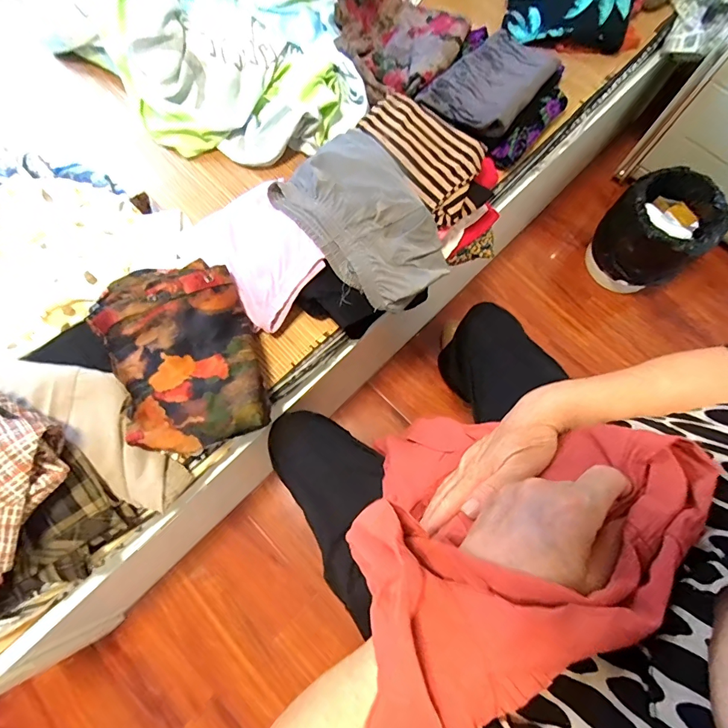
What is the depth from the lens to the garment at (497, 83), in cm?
80.1
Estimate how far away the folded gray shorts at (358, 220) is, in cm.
67.9
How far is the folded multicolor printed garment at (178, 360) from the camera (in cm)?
64.2
